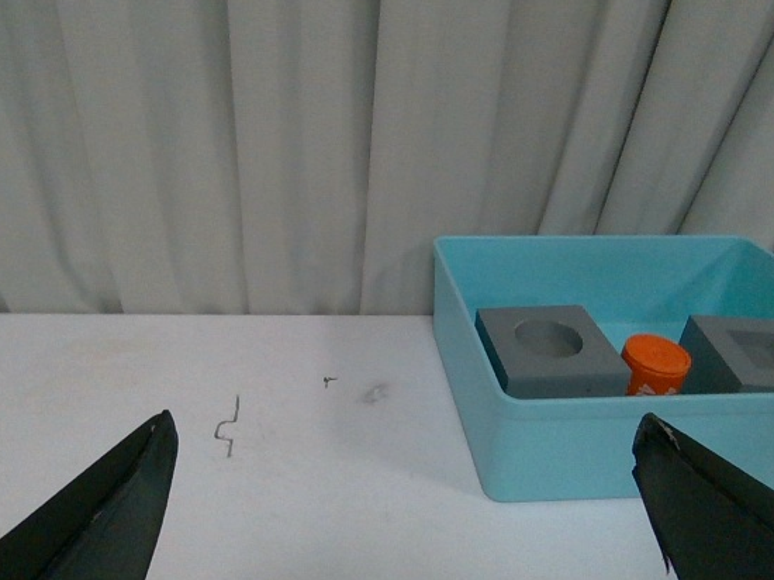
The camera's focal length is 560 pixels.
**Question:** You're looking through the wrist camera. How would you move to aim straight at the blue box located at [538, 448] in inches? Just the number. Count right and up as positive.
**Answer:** [+4.6, -7.5]

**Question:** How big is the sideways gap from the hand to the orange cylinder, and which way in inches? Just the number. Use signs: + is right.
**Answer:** +8.6

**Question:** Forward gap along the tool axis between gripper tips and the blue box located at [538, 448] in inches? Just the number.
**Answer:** 7.3

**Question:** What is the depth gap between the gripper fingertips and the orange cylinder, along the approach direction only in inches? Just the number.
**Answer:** 9.7

